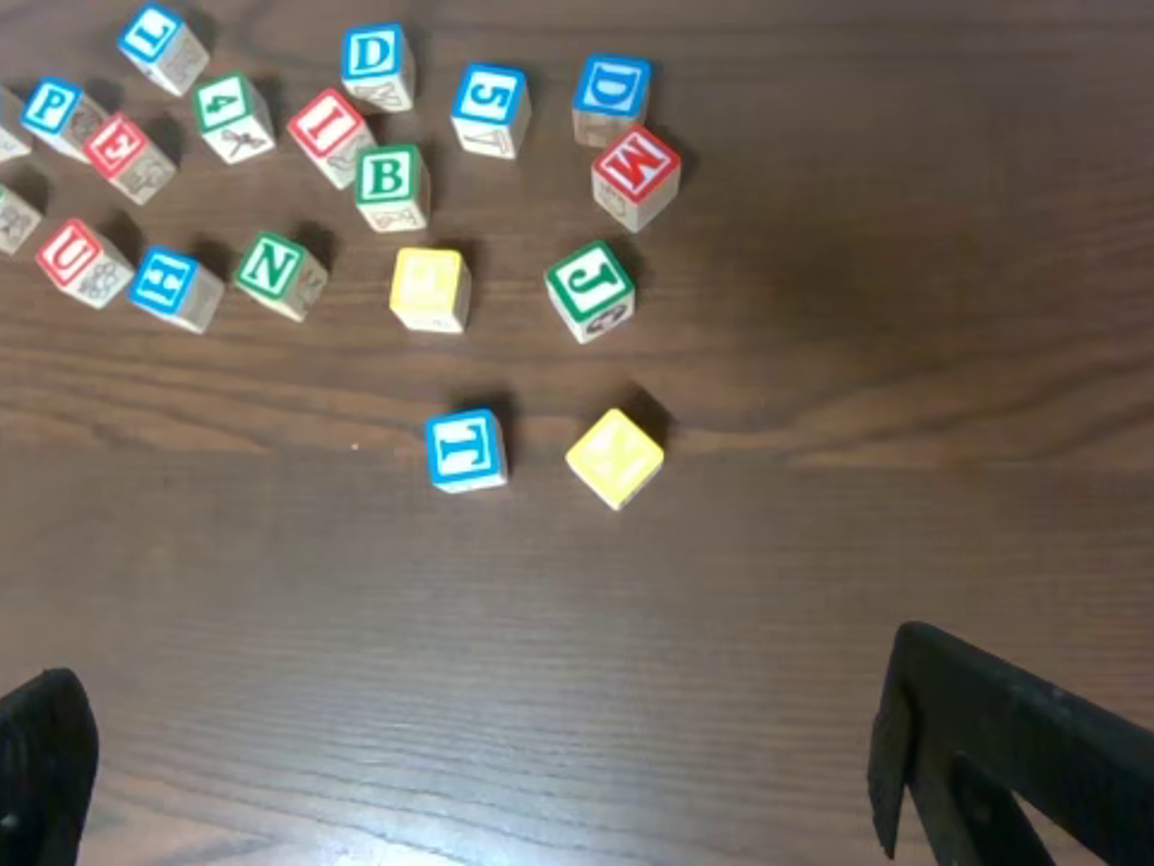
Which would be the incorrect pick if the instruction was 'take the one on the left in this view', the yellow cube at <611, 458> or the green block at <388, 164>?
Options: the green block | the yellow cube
the yellow cube

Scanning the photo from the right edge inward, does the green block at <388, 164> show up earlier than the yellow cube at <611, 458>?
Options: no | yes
no

